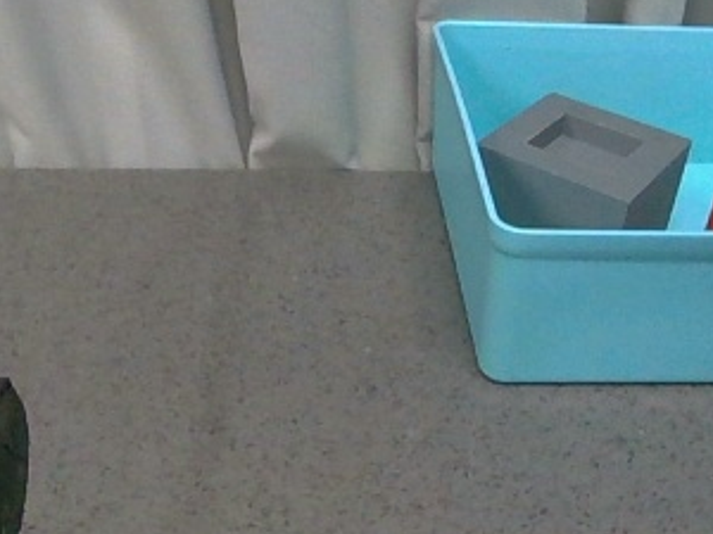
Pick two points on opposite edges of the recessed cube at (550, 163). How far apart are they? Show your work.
Real size ≈ 11.4 cm
Edges: (480, 143), (674, 200)
Apparent size = √((674 - 480)² + (200 - 143)²) = 202 px
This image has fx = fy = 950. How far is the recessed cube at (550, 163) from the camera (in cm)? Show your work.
Distance = focal length × real size / apparent size = 950 × 11.4 / 202 = 53.6 cm
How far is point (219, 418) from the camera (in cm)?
46.0
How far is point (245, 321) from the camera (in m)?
0.522
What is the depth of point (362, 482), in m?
0.428
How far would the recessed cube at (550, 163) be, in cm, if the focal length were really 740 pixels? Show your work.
Distance = focal length × real size / apparent size = 740 × 11.4 / 202 = 41.8 cm
